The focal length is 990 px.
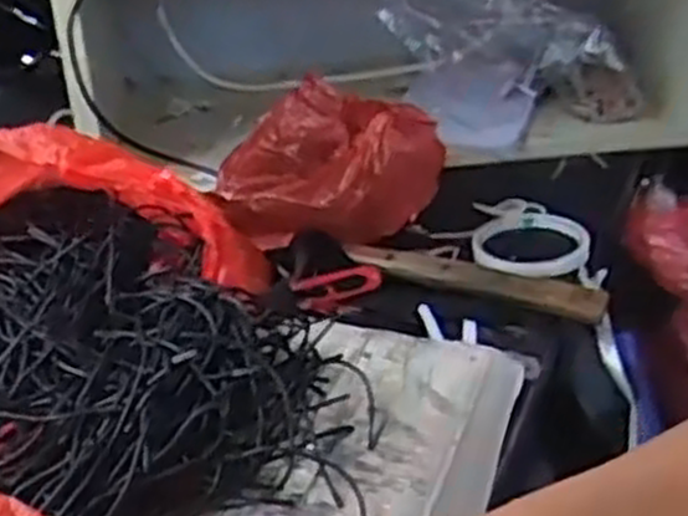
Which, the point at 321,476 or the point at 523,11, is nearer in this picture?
the point at 321,476

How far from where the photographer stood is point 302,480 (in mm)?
543

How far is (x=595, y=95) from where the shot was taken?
97.7 centimetres

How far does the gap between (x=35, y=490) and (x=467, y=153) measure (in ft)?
1.825

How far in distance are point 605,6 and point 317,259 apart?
1.274ft

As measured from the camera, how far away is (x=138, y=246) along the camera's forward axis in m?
0.683

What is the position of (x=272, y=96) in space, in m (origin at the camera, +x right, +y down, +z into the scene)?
(-0.078, -0.176, 1.076)

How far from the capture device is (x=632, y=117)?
0.972m

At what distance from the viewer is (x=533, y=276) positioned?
740 mm

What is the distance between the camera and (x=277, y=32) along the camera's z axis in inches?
41.97

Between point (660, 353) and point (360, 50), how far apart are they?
17.99 inches

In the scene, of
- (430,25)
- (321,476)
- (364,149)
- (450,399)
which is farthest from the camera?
(430,25)

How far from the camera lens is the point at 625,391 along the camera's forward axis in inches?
28.44

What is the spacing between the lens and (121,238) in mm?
681

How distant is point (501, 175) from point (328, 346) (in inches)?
13.60

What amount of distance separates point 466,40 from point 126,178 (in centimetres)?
45.7

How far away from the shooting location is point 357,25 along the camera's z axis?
1056 millimetres

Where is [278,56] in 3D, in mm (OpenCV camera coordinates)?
(-74, -227, 1115)

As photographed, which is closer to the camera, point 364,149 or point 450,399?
point 450,399

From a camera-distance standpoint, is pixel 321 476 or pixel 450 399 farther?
pixel 450 399

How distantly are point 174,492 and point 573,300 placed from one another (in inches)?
12.90

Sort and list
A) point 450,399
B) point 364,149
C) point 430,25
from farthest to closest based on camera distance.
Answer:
point 430,25
point 364,149
point 450,399

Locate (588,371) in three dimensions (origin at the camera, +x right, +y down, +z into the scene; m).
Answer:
(0.164, 0.076, 0.696)
